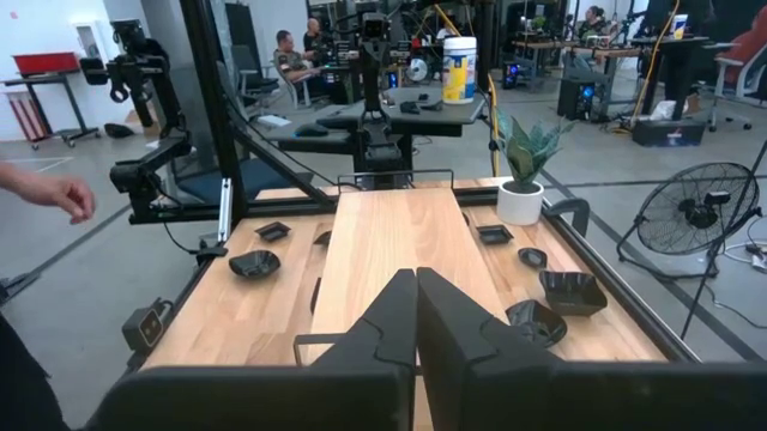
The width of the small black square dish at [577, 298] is 8 cm.
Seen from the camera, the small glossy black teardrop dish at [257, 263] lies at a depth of 72 cm.
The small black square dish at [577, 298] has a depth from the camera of 58 cm.
